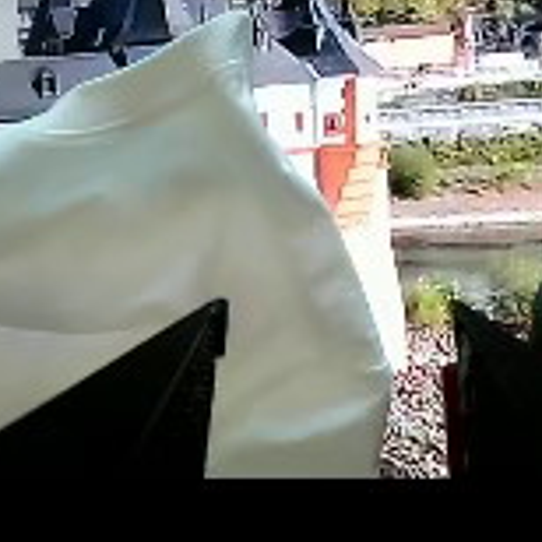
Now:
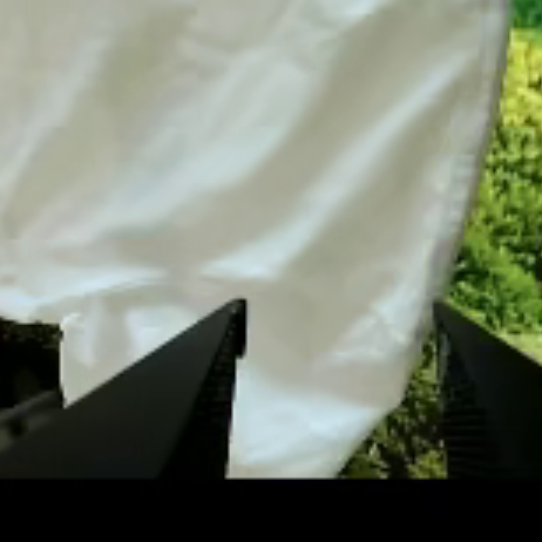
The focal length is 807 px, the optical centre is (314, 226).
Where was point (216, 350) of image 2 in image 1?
on the gripper
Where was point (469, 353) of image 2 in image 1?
on the gripper
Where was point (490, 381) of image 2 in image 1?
on the gripper
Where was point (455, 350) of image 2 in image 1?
on the gripper
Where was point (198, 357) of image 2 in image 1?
on the gripper
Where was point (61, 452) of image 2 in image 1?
on the gripper
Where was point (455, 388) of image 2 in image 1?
on the gripper
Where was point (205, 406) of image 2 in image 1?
on the gripper
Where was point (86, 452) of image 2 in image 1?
on the gripper
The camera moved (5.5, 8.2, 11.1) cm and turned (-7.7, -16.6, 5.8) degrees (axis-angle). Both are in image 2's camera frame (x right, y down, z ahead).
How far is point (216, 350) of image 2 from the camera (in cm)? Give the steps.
Match in image 1: it moves with the camera, so can't triangulate
Depth by eye ≈ 13.9 cm
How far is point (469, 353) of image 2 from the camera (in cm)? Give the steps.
Match in image 1: it moves with the camera, so can't triangulate
Depth by eye ≈ 13.7 cm
